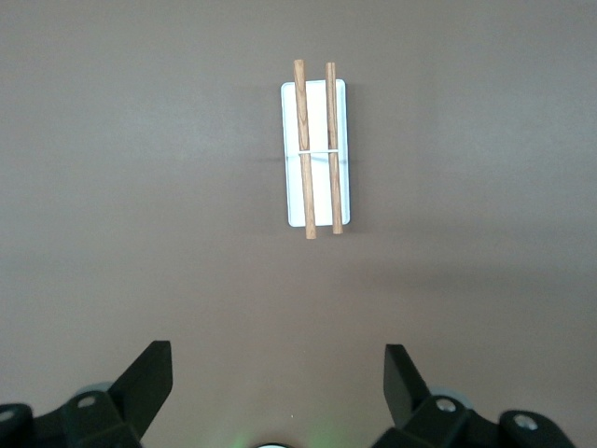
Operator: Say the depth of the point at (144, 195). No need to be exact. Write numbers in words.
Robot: Sixty-four centimetres.
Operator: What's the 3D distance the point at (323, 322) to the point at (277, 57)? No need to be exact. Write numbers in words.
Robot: Forty-seven centimetres.
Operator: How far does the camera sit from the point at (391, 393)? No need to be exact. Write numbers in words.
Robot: Fourteen centimetres.
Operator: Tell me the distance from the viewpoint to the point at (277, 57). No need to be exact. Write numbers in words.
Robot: Sixty centimetres.
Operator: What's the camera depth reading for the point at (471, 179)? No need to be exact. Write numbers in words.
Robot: Sixty-one centimetres.
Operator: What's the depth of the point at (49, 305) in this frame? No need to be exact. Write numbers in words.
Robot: Sixty-eight centimetres.
